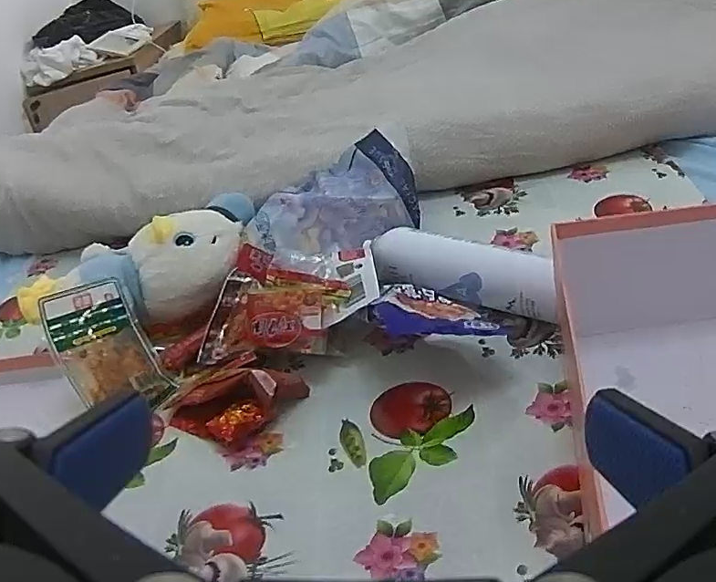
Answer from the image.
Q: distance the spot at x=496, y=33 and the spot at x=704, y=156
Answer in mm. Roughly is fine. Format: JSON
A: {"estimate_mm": 407}
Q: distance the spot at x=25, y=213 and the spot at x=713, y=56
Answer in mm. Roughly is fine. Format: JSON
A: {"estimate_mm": 1026}
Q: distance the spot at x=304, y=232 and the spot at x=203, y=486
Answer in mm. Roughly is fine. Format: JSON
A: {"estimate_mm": 317}
